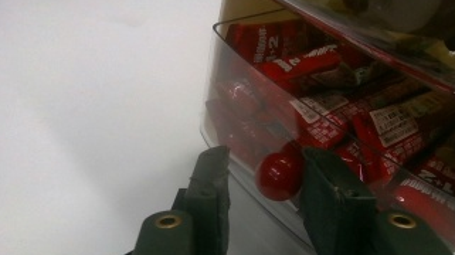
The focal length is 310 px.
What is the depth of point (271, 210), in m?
0.17
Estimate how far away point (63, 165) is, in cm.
16.2
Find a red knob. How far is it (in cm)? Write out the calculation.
Pixel: (281, 176)
Edges: (279, 153), (279, 200)
Apparent span = 200 - 153 = 47 px
Actual span ≈ 1.4 cm
Depth = focal length * actual span / apparent span = 310 * 1.4 / 47 = 9.2 cm
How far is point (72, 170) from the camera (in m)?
0.16
